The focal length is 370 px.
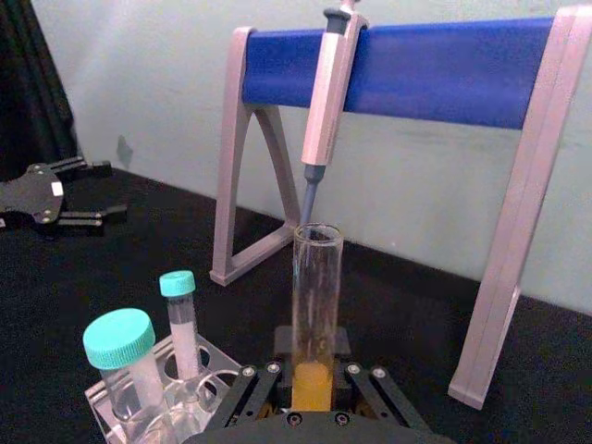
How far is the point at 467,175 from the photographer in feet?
1.287

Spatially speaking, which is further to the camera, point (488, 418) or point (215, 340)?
point (215, 340)

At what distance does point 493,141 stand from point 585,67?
9.0cm

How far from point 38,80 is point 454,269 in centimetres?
95.8

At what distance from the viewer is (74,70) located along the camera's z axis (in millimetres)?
802

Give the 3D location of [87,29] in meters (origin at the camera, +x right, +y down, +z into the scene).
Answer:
(-0.407, -0.381, 0.711)

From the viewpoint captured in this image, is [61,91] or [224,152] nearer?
[224,152]

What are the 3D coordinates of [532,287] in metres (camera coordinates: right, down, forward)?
(0.259, 0.071, 0.392)

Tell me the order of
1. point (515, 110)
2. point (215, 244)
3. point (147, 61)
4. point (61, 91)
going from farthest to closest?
1. point (61, 91)
2. point (147, 61)
3. point (215, 244)
4. point (515, 110)

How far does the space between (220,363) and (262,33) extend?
11.87 inches

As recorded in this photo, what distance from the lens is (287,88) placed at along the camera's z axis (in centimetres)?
34.0

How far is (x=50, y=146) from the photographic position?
0.887m

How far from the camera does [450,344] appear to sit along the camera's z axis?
0.339 m

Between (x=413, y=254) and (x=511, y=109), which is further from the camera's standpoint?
(x=413, y=254)

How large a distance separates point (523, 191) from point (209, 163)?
518 millimetres

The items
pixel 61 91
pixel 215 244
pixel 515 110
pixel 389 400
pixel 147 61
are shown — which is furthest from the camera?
pixel 61 91

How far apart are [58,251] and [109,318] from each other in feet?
1.269

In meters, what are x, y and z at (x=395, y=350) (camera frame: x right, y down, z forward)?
(0.094, 0.118, 0.336)

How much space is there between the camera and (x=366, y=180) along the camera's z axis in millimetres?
468

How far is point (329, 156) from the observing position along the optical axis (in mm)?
308

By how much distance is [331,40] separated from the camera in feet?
0.893

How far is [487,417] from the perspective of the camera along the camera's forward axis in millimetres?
272

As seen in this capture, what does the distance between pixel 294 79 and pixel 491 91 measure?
16.7 cm
